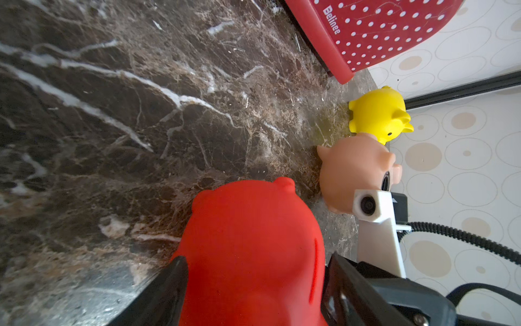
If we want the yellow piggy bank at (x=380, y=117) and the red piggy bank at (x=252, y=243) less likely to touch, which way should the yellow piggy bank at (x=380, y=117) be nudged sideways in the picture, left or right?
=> right
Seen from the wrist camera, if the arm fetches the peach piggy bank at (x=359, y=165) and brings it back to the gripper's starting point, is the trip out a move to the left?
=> no
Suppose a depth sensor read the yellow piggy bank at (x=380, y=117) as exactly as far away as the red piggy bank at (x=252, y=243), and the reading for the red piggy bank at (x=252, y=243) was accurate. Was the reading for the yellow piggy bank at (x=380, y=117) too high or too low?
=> too low
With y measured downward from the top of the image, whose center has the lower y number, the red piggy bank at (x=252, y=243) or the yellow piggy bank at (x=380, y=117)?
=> the yellow piggy bank
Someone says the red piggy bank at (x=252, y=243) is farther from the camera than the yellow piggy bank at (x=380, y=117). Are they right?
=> no
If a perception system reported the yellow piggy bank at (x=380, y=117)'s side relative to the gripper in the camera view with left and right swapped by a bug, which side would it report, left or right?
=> left
